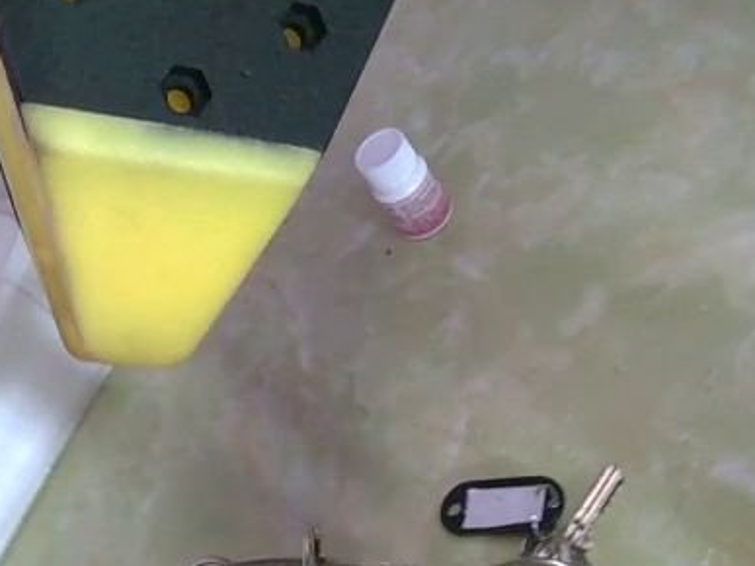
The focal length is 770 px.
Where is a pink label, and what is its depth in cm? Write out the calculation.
Location: (422, 215)
Edge pixels: (398, 227), (447, 195)
Size in the image = √((447 − 398)² + (227 − 195)²) = 59 px
Actual size ≈ 2.8 cm
Depth = focal length × actual size ÷ size in the image = 770 × 2.8 ÷ 59 = 36.5 cm
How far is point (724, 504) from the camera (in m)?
0.238
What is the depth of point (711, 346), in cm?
26.6
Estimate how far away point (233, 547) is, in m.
0.343
